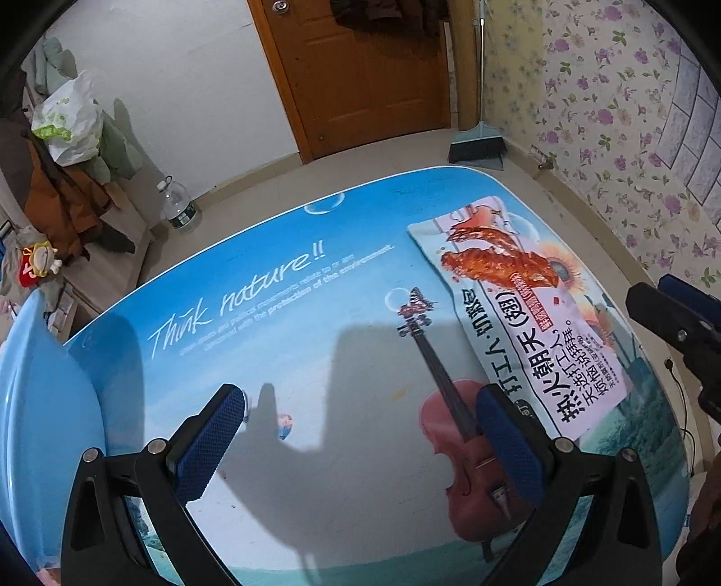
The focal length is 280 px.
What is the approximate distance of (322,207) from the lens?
21.0 cm

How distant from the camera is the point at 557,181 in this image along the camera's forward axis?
86.8cm

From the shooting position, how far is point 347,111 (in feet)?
3.780

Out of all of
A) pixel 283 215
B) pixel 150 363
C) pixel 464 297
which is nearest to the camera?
pixel 464 297

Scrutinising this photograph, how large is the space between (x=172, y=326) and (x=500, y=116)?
1.510 metres

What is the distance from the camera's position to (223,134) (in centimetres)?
105.0

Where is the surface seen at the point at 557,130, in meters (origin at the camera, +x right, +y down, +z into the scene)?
(0.792, -0.702, 0.729)

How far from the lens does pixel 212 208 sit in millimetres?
1294

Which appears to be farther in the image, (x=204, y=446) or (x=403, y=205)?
(x=403, y=205)

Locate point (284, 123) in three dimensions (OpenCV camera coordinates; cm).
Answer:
(-37.4, -90.1, 112.4)

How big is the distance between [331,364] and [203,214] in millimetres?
1518

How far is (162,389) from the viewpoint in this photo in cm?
14.2

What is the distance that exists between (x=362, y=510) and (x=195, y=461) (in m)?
0.070

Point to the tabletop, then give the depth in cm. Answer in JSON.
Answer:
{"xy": [280, 325], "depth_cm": 15.4}

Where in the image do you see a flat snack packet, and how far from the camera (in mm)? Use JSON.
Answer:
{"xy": [518, 316], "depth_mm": 122}

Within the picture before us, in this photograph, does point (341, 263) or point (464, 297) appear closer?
point (464, 297)

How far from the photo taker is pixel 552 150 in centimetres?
82.1

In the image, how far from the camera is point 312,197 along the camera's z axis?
1.152m

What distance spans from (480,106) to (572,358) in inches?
58.00

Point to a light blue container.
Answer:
(32, 406)
